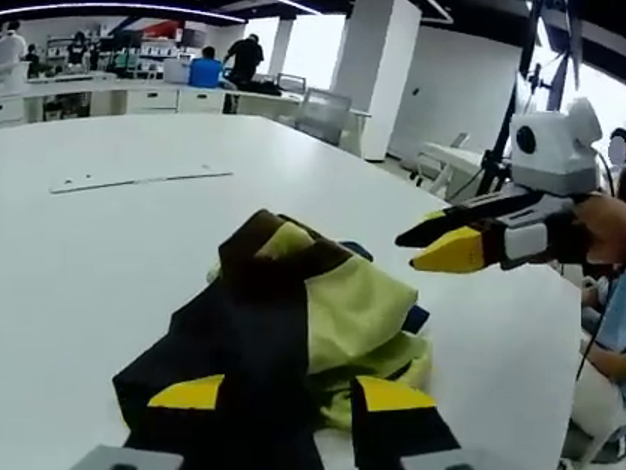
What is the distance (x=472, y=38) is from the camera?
3818mm

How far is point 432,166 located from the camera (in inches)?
116.22

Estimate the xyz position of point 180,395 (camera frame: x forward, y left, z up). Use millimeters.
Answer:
(89, 43, -54)

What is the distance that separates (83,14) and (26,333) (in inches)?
275.91

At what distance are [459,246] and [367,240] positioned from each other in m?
0.217

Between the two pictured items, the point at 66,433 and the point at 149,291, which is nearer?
the point at 66,433

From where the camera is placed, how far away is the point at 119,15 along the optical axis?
13.899 ft

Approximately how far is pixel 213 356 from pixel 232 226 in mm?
218

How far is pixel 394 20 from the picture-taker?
11.918 feet

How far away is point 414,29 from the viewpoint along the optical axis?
12.851ft

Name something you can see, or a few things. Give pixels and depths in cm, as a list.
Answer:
- garment (295,330): 15.8 cm
- thin flat strip (138,177): 41.0 cm

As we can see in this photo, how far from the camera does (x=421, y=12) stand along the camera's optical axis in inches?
152.02

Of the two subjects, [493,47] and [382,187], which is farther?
[493,47]

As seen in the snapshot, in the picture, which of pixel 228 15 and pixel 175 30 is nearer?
pixel 175 30

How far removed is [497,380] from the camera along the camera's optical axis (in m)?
0.223

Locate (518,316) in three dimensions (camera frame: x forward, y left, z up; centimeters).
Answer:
(32.8, -26.2, -9.8)

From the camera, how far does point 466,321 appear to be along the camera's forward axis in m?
0.294

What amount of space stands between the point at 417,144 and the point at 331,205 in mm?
4929
